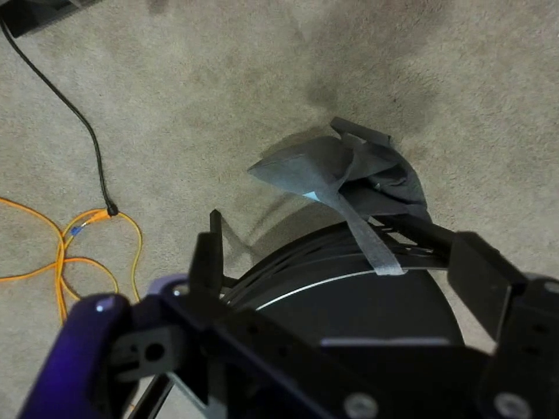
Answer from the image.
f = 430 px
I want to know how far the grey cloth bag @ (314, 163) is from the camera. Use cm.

Approximately 78.2 cm

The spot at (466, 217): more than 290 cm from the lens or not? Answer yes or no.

No

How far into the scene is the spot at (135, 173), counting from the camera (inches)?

Approximately 49.5 in

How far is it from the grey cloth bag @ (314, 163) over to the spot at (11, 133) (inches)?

Approximately 37.2 in

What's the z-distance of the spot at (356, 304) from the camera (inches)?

Approximately 35.4 in

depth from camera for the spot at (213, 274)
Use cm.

Approximately 13.1 cm

